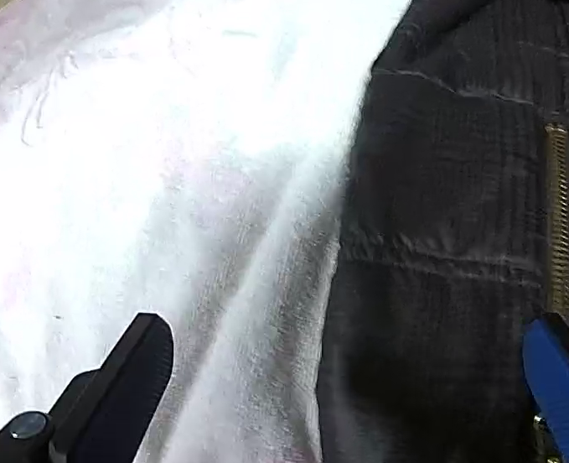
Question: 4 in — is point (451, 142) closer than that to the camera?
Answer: no

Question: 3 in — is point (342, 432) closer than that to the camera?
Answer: no

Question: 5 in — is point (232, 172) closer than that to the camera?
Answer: no

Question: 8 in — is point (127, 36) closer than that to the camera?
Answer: no

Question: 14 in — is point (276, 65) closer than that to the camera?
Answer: yes

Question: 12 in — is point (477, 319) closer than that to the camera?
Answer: yes

